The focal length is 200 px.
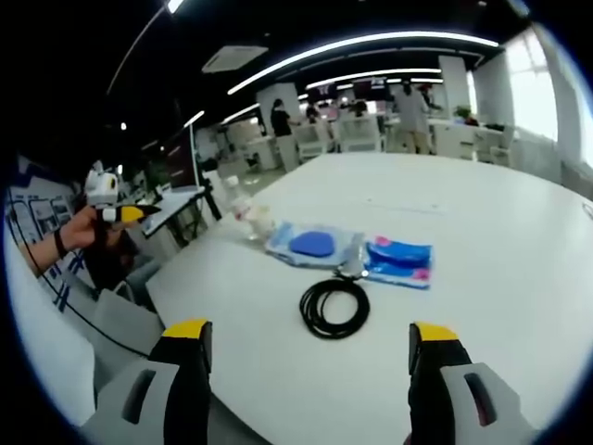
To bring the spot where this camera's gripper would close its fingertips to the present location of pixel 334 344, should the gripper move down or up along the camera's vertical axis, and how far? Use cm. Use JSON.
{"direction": "down", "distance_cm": 10.5}

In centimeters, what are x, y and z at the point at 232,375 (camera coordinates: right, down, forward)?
(-11.2, 21.7, 22.5)

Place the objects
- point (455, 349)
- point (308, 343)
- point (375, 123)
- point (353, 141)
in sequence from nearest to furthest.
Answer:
1. point (455, 349)
2. point (308, 343)
3. point (375, 123)
4. point (353, 141)

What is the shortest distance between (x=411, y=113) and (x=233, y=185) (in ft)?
8.615

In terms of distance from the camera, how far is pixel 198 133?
4158mm

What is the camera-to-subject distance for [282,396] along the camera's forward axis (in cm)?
19.1

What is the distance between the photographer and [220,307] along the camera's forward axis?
34.7cm

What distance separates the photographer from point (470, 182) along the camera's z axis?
20.45 inches

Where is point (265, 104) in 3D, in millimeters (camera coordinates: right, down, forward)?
(-1005, -3200, 4095)

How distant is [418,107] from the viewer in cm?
186.4

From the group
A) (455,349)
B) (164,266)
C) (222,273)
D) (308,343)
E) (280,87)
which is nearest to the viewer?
(455,349)

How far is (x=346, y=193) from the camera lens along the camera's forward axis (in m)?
0.635

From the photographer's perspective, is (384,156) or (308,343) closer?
(308,343)

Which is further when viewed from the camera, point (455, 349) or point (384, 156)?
point (384, 156)

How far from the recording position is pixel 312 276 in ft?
1.205

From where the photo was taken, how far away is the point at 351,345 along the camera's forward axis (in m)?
0.237

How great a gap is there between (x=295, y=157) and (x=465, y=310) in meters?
3.545

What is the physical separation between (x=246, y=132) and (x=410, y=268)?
202.18 inches

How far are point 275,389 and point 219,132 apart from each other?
216.48 inches

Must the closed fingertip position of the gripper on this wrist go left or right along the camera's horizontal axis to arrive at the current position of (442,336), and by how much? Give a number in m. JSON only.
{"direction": "right", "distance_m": 0.061}

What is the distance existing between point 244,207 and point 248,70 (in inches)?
185.35

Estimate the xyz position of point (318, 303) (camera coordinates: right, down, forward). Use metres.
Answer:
(0.021, 0.118, 0.309)

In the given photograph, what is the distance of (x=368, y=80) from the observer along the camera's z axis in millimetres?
2342

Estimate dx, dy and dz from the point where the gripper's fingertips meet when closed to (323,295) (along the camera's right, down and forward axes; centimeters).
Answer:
(2.0, 5.2, 19.4)

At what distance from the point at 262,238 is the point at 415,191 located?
0.483m

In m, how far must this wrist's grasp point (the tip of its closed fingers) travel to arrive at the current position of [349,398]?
0.162
